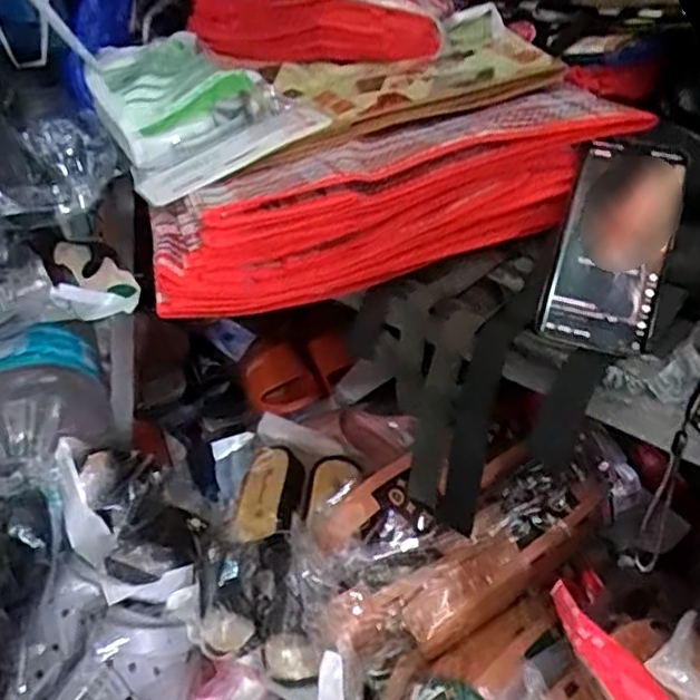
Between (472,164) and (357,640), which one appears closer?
(472,164)

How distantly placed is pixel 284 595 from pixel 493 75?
1.623 ft

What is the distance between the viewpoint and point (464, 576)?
0.625 m

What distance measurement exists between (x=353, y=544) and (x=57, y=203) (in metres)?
0.401

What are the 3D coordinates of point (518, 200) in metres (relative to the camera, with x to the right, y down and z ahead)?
(0.126, -0.112, 0.532)

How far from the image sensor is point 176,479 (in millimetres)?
851

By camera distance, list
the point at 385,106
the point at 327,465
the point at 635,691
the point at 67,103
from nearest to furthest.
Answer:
the point at 635,691 → the point at 385,106 → the point at 67,103 → the point at 327,465

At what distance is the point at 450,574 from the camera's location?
629 millimetres

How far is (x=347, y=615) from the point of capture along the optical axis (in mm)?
587

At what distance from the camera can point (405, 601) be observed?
61.6cm

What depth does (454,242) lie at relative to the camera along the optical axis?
1.762ft

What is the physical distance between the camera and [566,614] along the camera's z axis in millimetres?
514

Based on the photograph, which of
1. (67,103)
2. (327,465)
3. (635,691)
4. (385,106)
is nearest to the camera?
(635,691)

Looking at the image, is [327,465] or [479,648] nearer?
[479,648]

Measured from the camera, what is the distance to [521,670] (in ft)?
1.932

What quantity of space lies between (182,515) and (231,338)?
48.7 cm

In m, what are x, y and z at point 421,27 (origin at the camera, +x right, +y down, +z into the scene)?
(0.067, -0.301, 0.666)

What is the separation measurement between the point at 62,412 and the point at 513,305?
56.4 cm

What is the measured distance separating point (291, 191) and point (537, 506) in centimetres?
37.1

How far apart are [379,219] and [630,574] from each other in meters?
0.467

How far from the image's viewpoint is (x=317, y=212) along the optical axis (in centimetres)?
48.0

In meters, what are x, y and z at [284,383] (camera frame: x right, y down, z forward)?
(-0.103, 0.053, 1.123)
